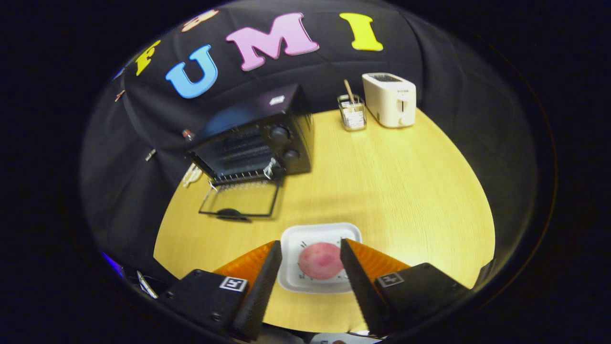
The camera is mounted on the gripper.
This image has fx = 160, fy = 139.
Which of the surface at <265, 97> and the surface at <304, 87> is the camera farther from?
surface at <304, 87>
Which of the surface at <319, 251> and the surface at <342, 278> is the camera farther from?
surface at <319, 251>
Which of the surface at <314, 233> and the surface at <387, 111> is the camera farther from?
surface at <387, 111>
I'd like the distance from the camera to the surface at <380, 149>. (in mm) Just the number.
381
